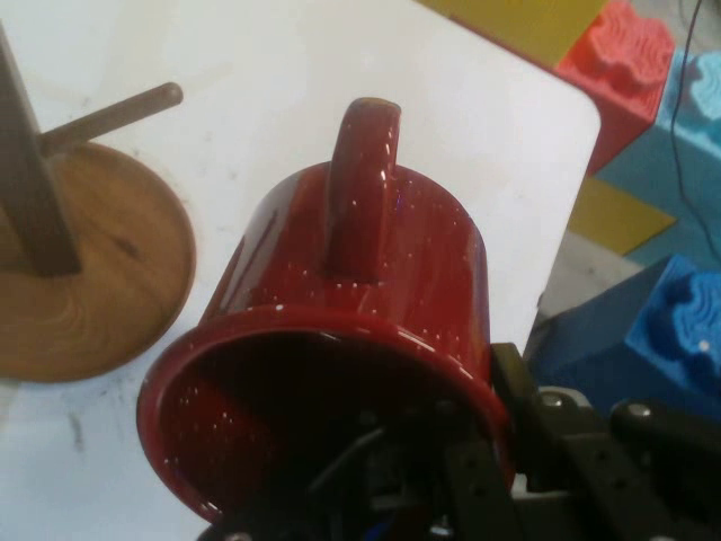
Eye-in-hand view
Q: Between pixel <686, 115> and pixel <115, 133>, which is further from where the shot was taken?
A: The more distant is pixel <686, 115>.
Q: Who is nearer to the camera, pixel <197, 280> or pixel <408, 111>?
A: Going with pixel <197, 280>.
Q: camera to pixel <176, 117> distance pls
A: That's 44.6 cm.
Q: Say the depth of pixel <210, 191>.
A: Looks like 43.4 cm.
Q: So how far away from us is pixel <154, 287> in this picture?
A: I'd estimate 39.4 cm.
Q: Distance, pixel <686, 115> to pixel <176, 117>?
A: 64.4 cm or so.
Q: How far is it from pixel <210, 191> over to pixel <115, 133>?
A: Close to 6.9 cm.
